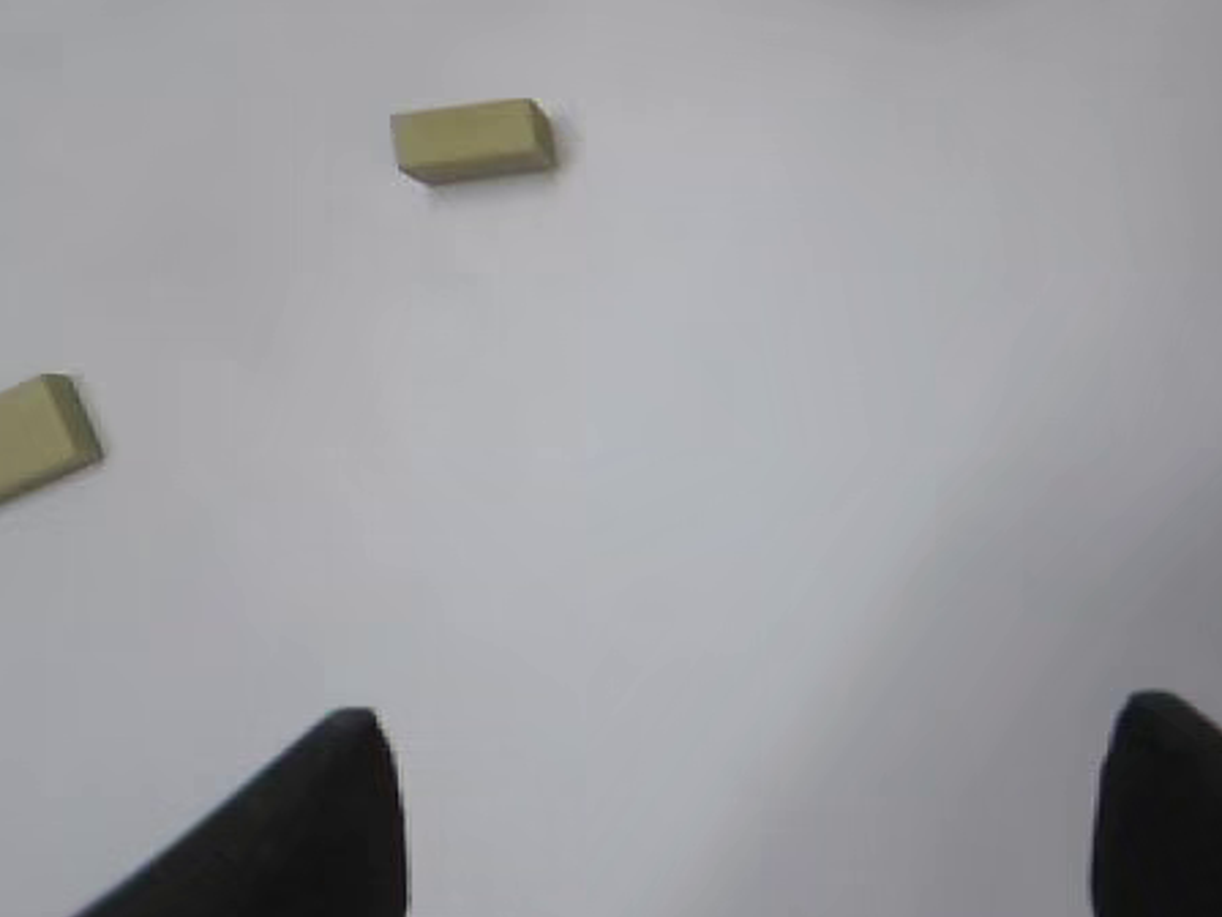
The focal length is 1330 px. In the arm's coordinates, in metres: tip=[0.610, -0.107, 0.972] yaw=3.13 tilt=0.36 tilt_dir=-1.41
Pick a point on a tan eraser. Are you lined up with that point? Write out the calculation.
Tan eraser: pixel (1, 448)
Going straight down, the gripper lands at: (789, 578)
Offset right in the image ≈ -0.181 m
Offset up in the image ≈ 0.030 m
Image right, in the arm's axes = (cos(yaw), sin(yaw)) = (cos(3.13), sin(3.13)) = (-1.000, 0.012)
Image up, in the arm's axes = (-sin(yaw), cos(yaw)) = (-0.012, -1.000)
Move = offset right × image right + offset up × image up = -0.181 × (-1.000, 0.012) + 0.030 × (-0.012, -1.000) = (0.181, -0.032) m
Target = tip + move = (0.610, -0.107) + (0.181, -0.032) = (0.791, -0.139) m
Distance to move = √(0.181² + (-0.032)²) = 0.184 m
Lined up (within 0.02 m)? 0.184 ≥ 0.02, so no
